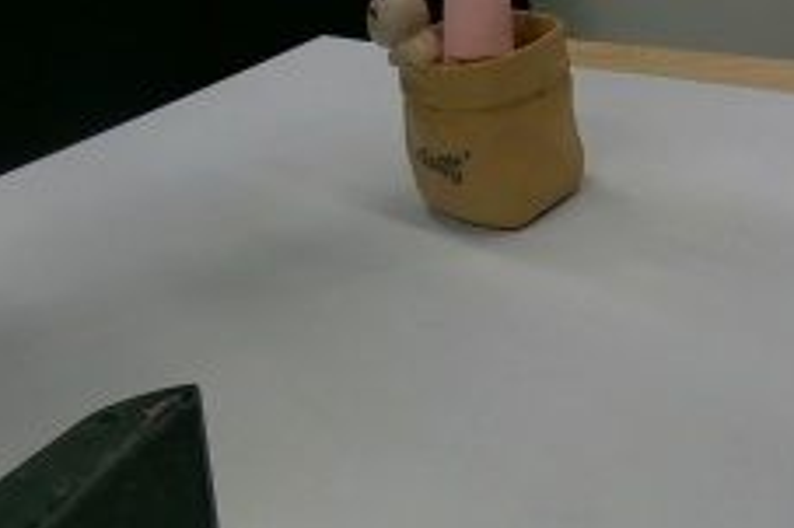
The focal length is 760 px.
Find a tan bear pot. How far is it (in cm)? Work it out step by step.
Position in the image: (494, 155)
Opposite edges: (481, 60), (507, 229)
Size in the image = sqrt((507 - 481)^2 + (229 - 60)^2) = 171 px
Actual size: about 7.4 cm
Distance from the camera = focal length * actual size / size in the image = 760 * 7.4 / 171 = 32.9 cm
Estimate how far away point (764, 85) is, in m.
0.466
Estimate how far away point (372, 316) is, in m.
0.315
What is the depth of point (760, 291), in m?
0.278
